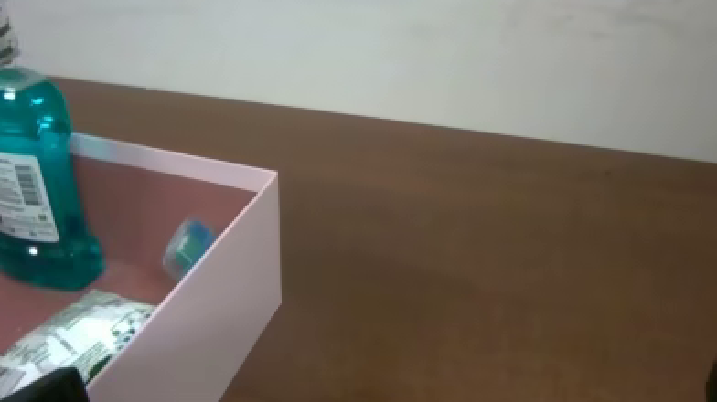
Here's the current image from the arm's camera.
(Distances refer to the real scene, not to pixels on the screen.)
Can you estimate how far the spot at pixel [593, 22] is from the spot at pixel [244, 156]? Roughly is fine. Reply in plain English.
approx 34cm
Quick check: how far is the spot at pixel [470, 128] from the teal bottle @ [17, 156]? Roughly is fine. Reply in plain English.
Estimated: 42cm.
What depth would a depth sensor at the camera report for the container wall @ [207, 311]? Roughly is fine. Reply in plain English.
Looks like 27cm.
